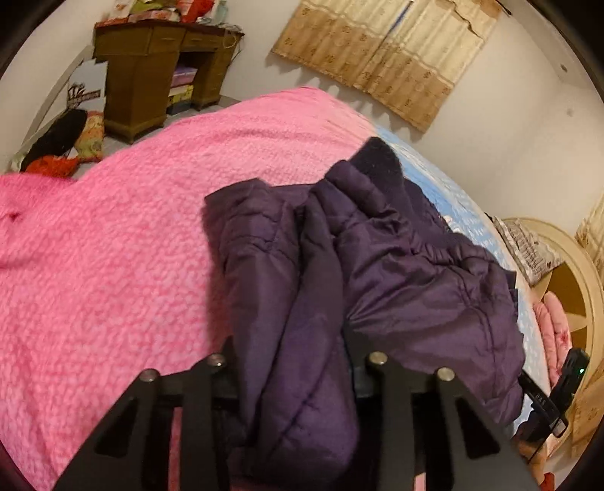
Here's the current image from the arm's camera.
Operator: Estimate the camera's range to pixel (x=444, y=159). Use feet. Digits only.
Robot: 5.5
Operator: What's the z-distance of pixel (x=200, y=71) from the camera? Use feet. Digits only.
Robot: 4.2
Operator: How far away from the viewer does pixel (x=394, y=88) sit? Use feet. Digits only.
Robot: 4.5
Operator: Is pixel (x=218, y=395) nearer to the camera than pixel (x=377, y=74), or the other way round?
Robot: pixel (x=218, y=395)
Operator: Tell me if pixel (x=365, y=369) is beyond 0.1 ft from the camera. Return a boolean.
Robot: true
Operator: How far off is pixel (x=218, y=395) from pixel (x=444, y=159)? Use feet. Digits only.
Robot: 7.6
